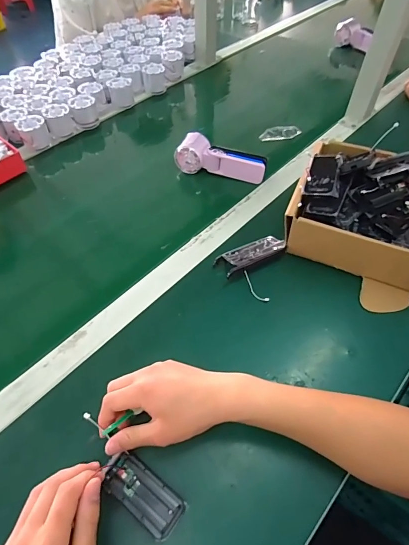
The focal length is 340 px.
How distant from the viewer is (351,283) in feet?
1.606

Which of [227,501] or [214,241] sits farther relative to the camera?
[214,241]

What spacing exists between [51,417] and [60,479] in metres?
0.107

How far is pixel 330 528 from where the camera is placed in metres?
0.416

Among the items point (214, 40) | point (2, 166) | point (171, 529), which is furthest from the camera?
point (214, 40)

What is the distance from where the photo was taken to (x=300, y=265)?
50.4 cm

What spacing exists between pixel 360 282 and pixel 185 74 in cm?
73.5

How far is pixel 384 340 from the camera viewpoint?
44.6 centimetres

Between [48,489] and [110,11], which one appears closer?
[48,489]

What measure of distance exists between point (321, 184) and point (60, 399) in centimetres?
44.1

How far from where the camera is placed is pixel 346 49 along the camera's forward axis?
103.6cm

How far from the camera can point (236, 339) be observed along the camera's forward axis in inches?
17.55

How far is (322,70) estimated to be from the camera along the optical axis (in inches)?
42.21

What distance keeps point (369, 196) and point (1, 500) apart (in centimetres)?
58.9

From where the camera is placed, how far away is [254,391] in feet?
1.099

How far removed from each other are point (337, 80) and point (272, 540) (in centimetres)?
118.3

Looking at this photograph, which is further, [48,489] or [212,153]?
[212,153]

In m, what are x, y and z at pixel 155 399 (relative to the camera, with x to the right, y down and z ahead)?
(-0.047, 0.122, 0.323)

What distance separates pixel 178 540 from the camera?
307 millimetres

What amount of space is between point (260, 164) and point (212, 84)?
22.88 inches

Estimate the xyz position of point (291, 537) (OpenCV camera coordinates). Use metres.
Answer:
(0.081, 0.248, 0.318)

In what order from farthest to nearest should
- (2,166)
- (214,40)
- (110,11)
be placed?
(110,11), (214,40), (2,166)

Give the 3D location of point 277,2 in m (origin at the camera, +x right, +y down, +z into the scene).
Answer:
(0.277, -1.030, 1.323)
